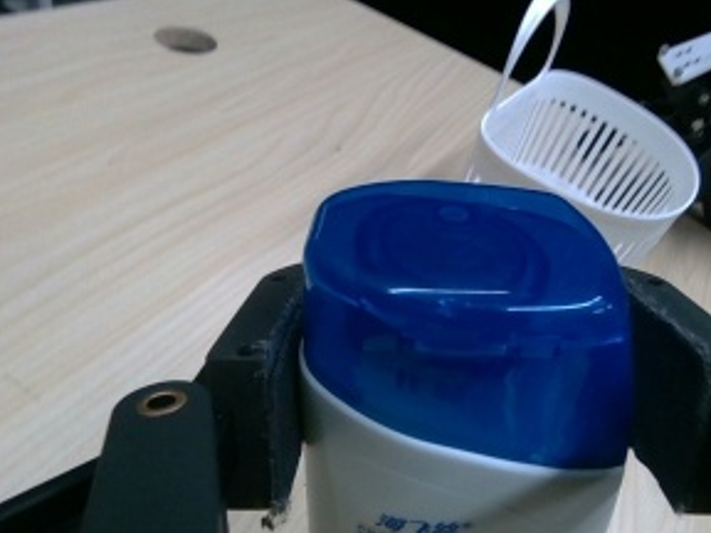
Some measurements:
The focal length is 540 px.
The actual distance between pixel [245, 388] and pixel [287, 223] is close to 26.4 centimetres.
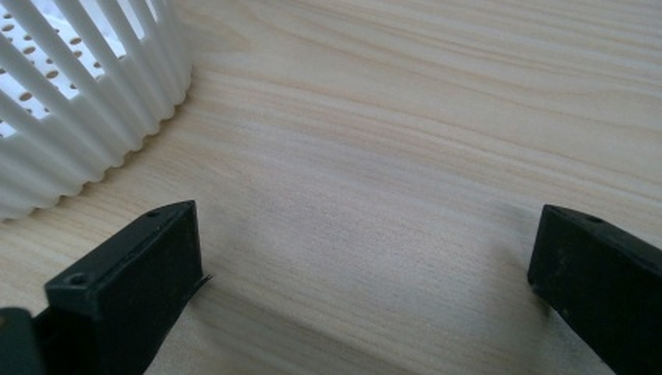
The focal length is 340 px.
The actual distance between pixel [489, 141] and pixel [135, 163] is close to 17.1 centimetres.
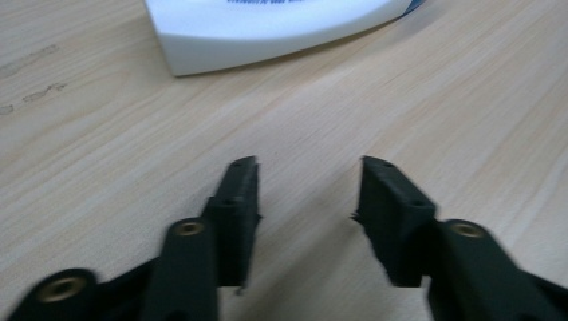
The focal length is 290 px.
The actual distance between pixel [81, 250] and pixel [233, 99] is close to 8.8 centimetres.
